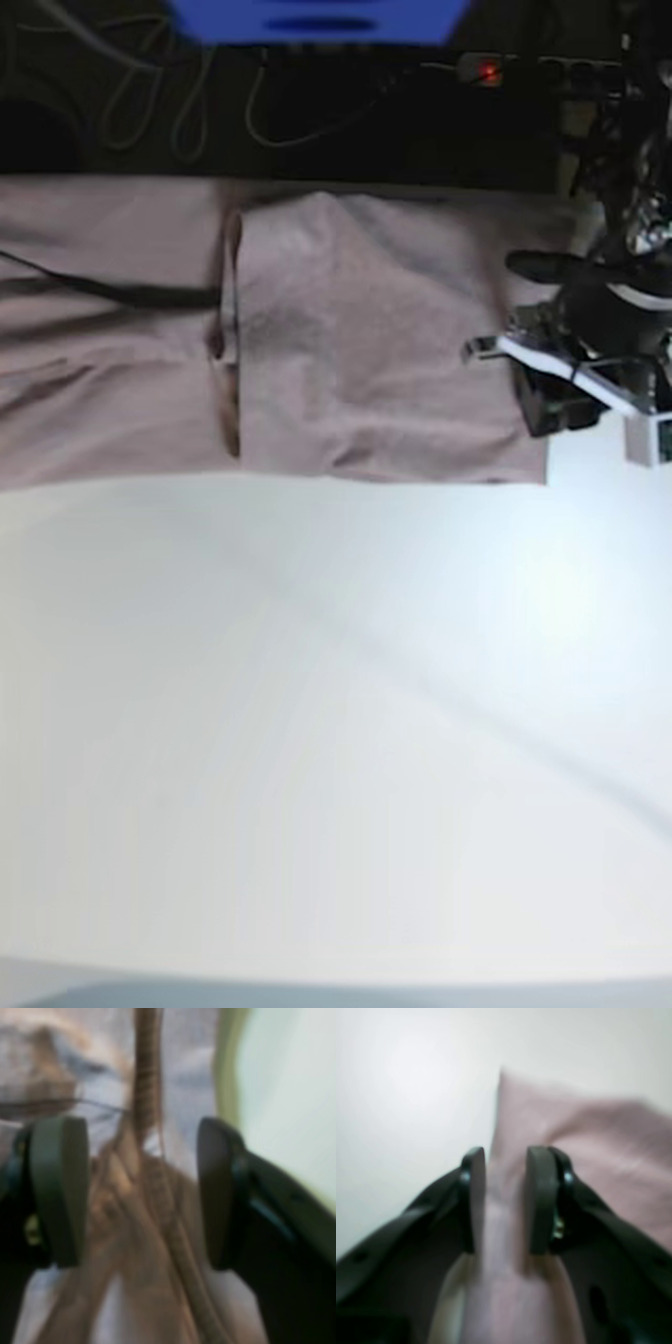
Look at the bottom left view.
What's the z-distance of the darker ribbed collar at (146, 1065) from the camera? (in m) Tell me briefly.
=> The camera sees the darker ribbed collar at (146, 1065) at a depth of 0.142 meters.
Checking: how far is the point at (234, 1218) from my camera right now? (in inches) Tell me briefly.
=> From where the picture was taken, the point at (234, 1218) is about 3.5 inches away.
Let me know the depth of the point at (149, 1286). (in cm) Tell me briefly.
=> The point at (149, 1286) lies at roughly 13.4 centimeters from the camera.
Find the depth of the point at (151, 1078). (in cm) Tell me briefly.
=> The estimated depth of the point at (151, 1078) from the camera is 14.2 centimeters.
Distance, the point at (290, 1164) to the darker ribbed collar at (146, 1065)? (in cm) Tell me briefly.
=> Straight-line distance, the point at (290, 1164) to the darker ribbed collar at (146, 1065): 7.1 centimeters.
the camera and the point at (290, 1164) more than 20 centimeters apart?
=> no
